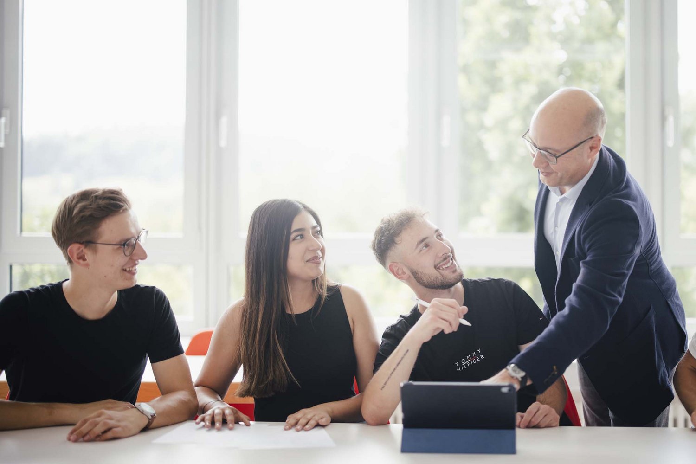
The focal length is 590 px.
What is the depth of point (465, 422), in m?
1.363
